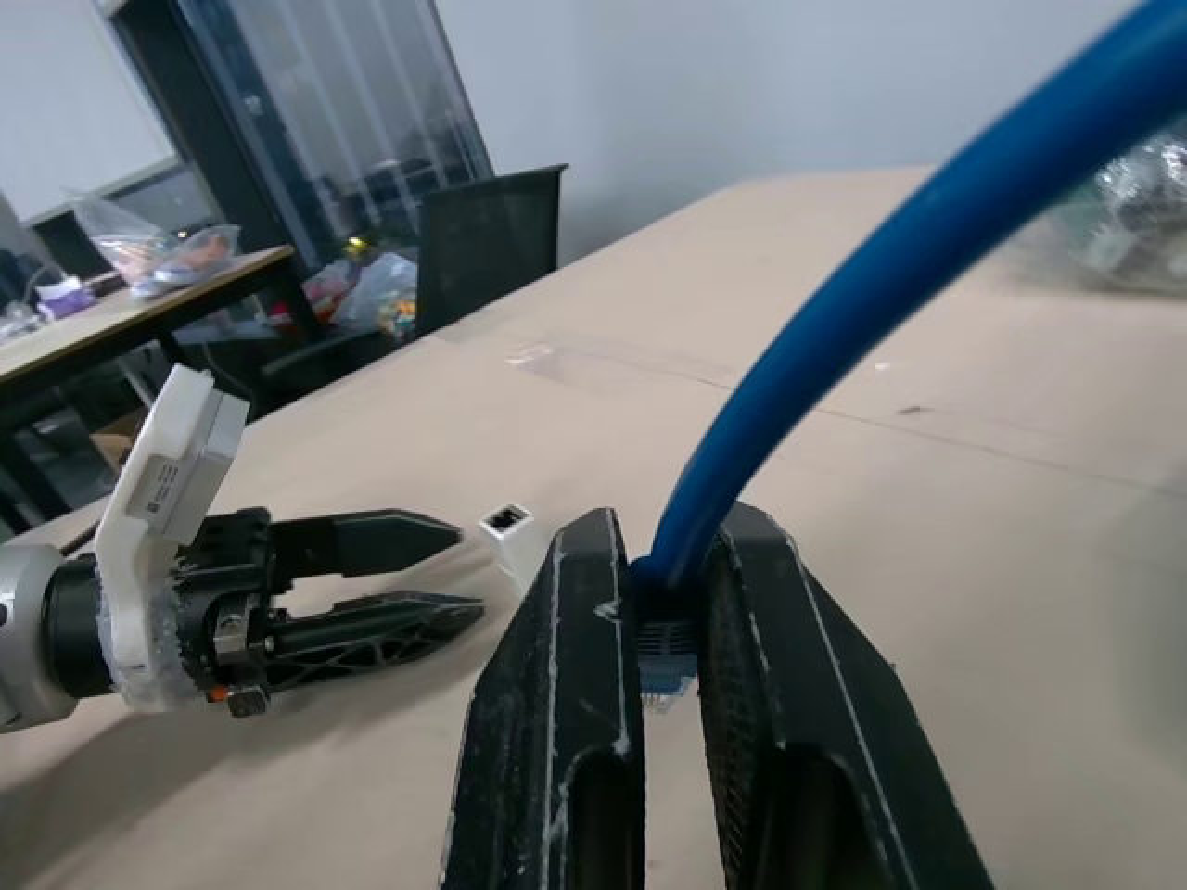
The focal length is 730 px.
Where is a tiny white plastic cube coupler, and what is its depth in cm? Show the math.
Position in the image: (512, 536)
Edge pixels: (498, 560), (542, 532)
Size in pixels = sqrt((542 - 498)**2 + (560 - 532)**2) = 52 px
Real size ~ 1.8 cm
Depth = focal length * real size / size in pixels = 730 * 1.8 / 52 = 25.3 cm
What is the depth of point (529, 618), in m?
0.073
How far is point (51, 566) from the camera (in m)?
0.235
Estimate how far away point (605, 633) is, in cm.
6.7
